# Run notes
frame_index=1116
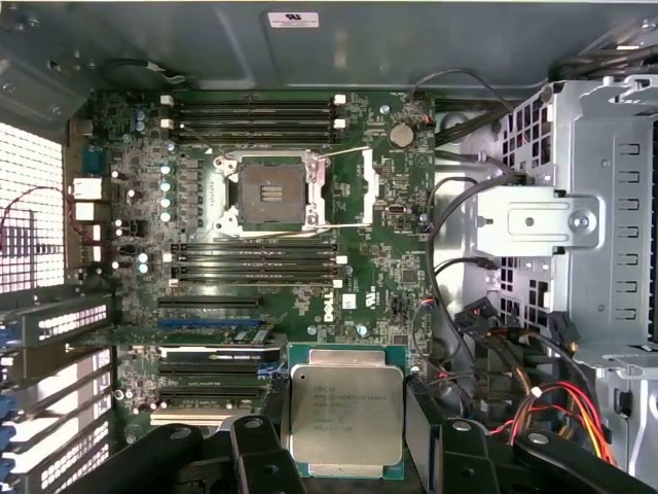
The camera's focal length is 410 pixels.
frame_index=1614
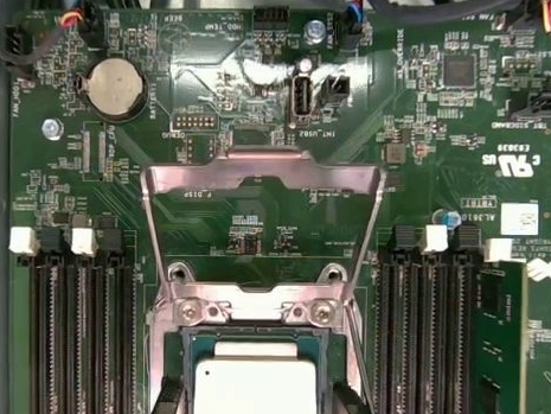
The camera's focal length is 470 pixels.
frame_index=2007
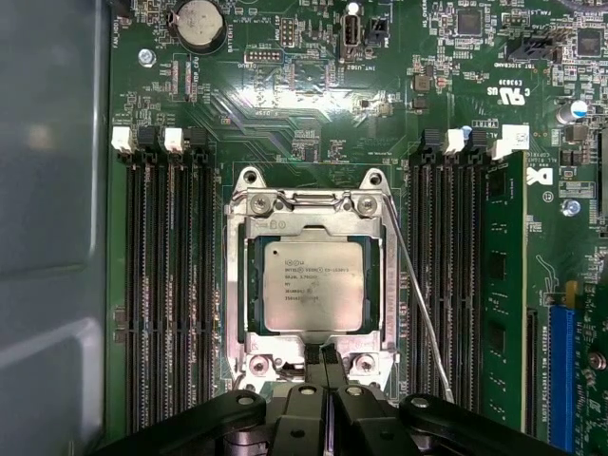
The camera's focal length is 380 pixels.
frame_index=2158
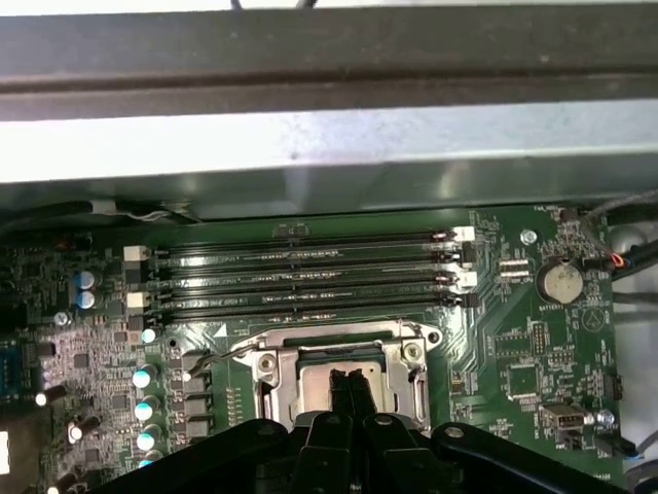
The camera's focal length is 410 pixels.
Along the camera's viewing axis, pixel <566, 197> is 0.190 m out.
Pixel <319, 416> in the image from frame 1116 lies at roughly 0.154 m from the camera.
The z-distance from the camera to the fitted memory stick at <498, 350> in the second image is 0.153 m.
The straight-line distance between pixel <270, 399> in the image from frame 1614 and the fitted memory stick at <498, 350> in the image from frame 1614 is 0.076 m.
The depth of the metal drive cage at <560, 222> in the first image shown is 0.280 m.
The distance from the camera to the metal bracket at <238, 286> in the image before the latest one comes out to 0.167 m.
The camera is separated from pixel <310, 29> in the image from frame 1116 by 0.263 m.
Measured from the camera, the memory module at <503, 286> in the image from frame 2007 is 0.154 m away.
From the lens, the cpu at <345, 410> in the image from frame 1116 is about 0.153 m away.
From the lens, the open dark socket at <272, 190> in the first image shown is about 0.359 m away.
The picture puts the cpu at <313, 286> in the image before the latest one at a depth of 0.163 m.
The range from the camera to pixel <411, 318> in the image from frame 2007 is 0.172 m.
